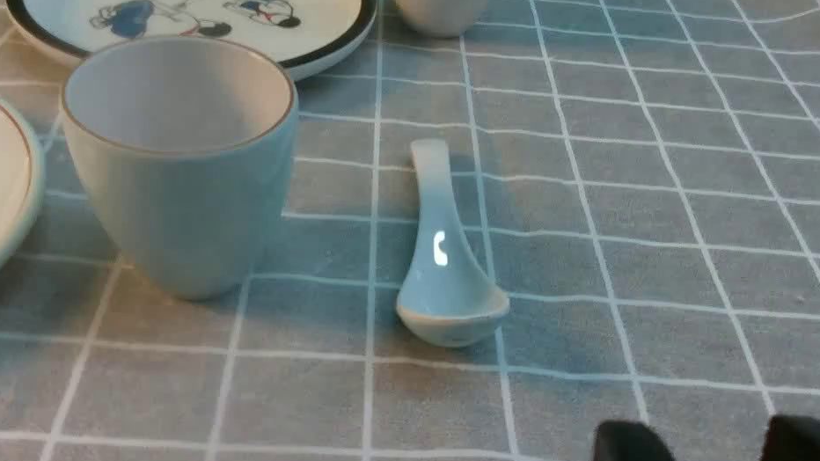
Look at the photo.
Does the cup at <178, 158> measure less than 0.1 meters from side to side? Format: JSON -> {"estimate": true}
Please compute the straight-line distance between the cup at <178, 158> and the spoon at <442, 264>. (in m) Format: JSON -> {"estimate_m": 0.117}
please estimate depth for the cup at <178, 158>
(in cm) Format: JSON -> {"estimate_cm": 23.7}
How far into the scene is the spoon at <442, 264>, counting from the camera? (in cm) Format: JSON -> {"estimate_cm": 31.6}
